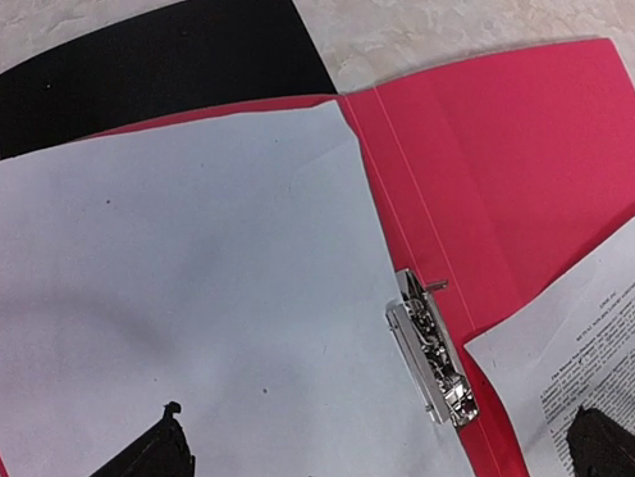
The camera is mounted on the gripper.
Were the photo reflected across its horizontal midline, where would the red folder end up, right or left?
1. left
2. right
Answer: 2
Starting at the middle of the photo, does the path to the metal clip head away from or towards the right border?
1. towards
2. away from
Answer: 1
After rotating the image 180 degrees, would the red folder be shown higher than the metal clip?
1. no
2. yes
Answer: 1
